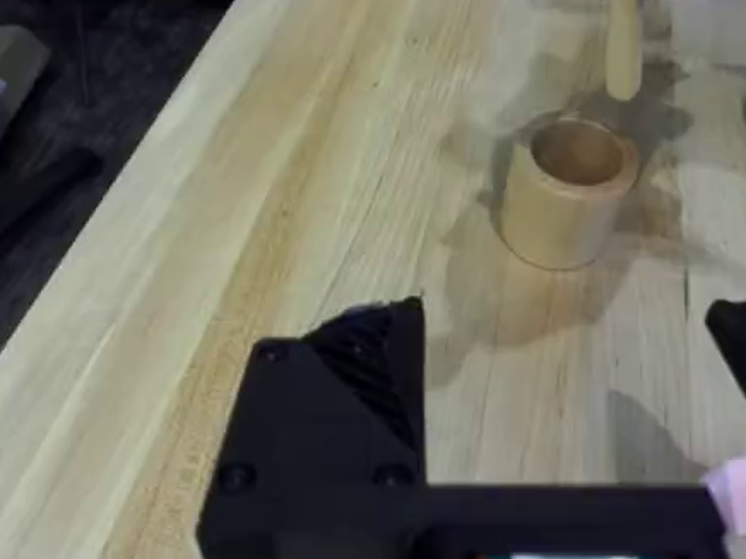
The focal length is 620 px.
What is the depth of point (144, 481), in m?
0.256
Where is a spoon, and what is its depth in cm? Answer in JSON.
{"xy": [621, 31], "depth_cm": 22.9}
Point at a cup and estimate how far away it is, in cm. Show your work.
Pixel: (567, 188)
Edge pixels: (525, 260), (593, 124)
Apparent span = sqrt((593 - 525)^2 + (260 - 124)^2) = 152 px
Actual span ≈ 7.5 cm
Depth = focal length * actual span / apparent span = 620 * 7.5 / 152 = 30.6 cm
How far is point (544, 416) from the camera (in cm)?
27.7
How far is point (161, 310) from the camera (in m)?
0.303
